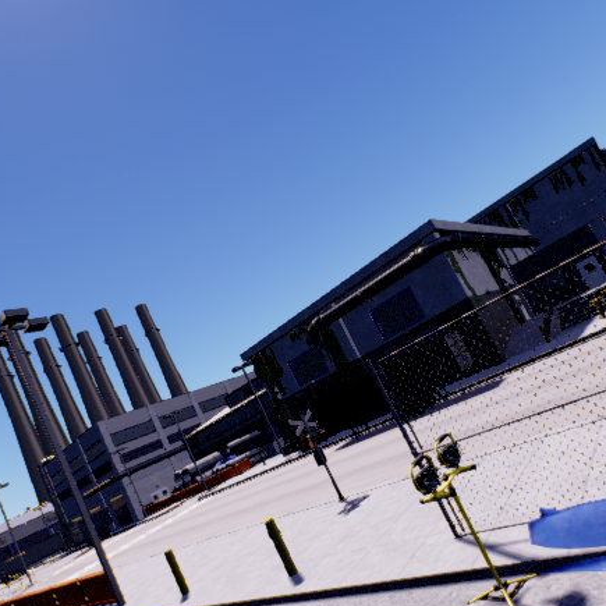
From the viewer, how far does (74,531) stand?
51072mm

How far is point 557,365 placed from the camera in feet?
62.8

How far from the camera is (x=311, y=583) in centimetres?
754

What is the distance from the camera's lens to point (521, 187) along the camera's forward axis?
53930mm

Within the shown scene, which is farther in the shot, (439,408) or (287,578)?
(439,408)

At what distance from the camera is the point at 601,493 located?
5714mm

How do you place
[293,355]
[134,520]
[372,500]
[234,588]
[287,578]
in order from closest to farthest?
[287,578] < [234,588] < [372,500] < [293,355] < [134,520]

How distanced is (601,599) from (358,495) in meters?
8.84

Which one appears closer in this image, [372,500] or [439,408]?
[372,500]

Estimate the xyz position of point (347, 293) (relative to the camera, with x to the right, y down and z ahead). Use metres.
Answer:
(3.66, -0.61, 36.11)

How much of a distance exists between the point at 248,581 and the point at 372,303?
2699 cm

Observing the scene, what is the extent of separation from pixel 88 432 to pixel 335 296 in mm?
49632

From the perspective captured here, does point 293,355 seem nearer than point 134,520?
Yes

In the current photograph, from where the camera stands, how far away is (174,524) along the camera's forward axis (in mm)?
32244

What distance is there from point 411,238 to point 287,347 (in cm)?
1544

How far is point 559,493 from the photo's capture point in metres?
6.32

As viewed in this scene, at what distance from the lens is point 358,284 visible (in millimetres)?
35184

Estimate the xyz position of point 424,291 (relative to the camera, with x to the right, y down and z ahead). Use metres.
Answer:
(8.80, -0.66, 32.16)

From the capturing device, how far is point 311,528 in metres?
11.2

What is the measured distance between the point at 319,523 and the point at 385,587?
5412 mm

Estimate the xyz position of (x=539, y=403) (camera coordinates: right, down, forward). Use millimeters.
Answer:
(7668, 3270, 13847)

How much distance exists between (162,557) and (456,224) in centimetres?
2885

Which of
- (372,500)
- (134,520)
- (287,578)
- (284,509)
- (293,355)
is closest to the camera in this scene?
(287,578)
